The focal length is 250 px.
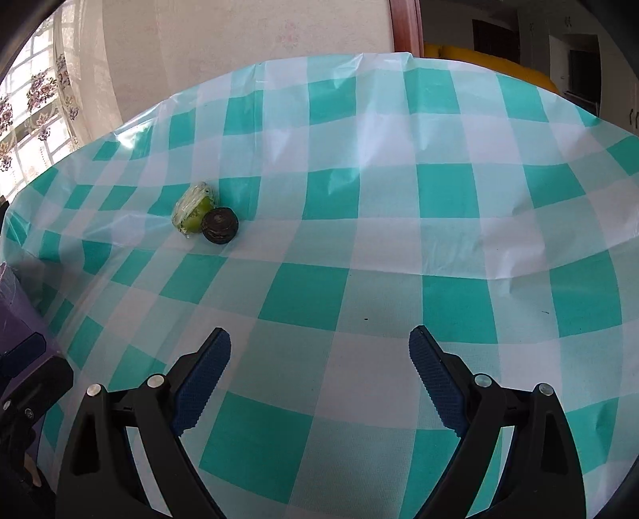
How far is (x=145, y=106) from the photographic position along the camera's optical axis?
548mm

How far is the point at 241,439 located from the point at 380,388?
86mm

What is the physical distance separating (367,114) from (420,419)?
0.264 metres

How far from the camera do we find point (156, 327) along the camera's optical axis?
6.72 inches

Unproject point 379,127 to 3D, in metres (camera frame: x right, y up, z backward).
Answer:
(0.059, 0.139, -0.217)

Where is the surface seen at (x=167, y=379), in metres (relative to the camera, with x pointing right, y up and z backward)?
(-0.054, -0.040, -0.067)

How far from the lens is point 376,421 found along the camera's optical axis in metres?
0.112

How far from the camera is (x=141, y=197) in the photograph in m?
0.287

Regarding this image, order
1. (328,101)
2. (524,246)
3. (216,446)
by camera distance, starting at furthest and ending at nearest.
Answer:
(328,101) > (524,246) > (216,446)

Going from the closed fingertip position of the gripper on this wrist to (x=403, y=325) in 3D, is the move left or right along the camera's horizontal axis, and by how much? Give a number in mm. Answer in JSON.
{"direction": "right", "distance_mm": 53}

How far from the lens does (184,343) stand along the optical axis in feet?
0.519

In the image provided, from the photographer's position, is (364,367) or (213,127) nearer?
(364,367)

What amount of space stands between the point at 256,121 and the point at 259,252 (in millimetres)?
164

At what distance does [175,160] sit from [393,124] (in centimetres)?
29.6

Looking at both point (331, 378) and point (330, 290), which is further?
point (330, 290)

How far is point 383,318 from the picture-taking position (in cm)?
15.8

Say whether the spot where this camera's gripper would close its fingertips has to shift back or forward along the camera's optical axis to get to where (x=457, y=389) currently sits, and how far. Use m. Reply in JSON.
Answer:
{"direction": "back", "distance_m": 0.065}

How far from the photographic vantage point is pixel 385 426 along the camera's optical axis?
0.109 m

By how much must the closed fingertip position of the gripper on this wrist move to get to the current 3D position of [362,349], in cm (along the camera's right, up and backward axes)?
(2.4, -1.6, -1.5)

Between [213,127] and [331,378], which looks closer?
[331,378]

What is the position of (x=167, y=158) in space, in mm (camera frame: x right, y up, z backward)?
(-231, 161, -293)

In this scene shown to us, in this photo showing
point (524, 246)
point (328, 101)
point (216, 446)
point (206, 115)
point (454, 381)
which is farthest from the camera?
point (206, 115)

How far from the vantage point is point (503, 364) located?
0.385ft

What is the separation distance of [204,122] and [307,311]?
0.285 metres

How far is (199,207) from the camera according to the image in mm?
236

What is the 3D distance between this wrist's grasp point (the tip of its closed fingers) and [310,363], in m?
0.028

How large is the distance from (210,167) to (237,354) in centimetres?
23.8
